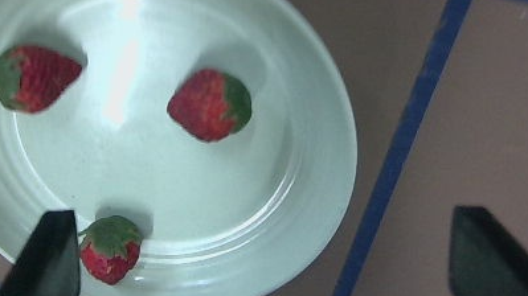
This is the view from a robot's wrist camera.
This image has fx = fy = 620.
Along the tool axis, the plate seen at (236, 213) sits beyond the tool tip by 0.147 m.
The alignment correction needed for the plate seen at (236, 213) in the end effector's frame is 0.006 m left and 0.069 m down.
